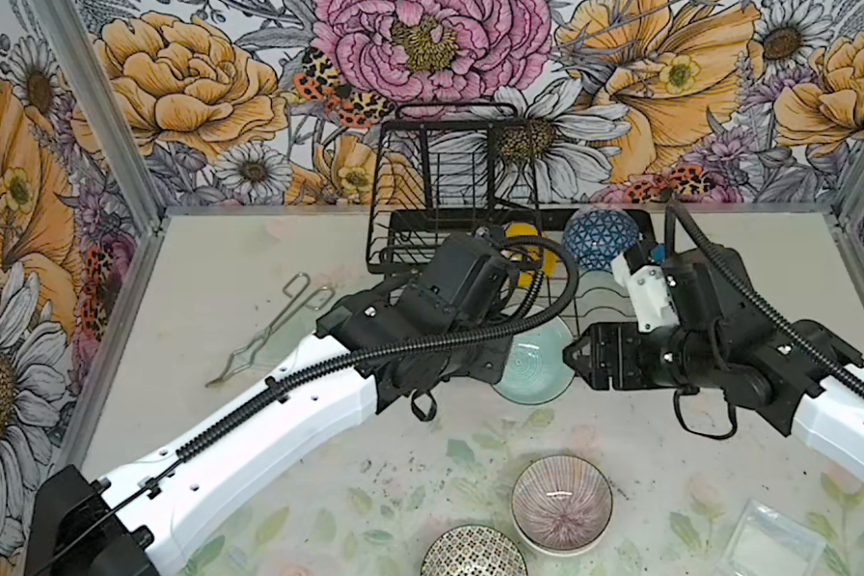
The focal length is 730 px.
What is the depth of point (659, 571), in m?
0.86
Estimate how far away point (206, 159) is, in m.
1.20
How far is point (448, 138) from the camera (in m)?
1.17
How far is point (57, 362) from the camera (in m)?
1.00
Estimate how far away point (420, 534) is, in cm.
88.6
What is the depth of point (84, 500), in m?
0.43
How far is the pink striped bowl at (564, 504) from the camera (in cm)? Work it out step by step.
Physical size ≈ 11.4 cm
Opposite edges: (521, 526), (607, 483)
Size in pixels = sqrt((607 - 521)^2 + (526 - 483)^2) = 96 px
Distance = focal length * physical size / size in pixels = 730 * 11.4 / 96 = 86.7 cm
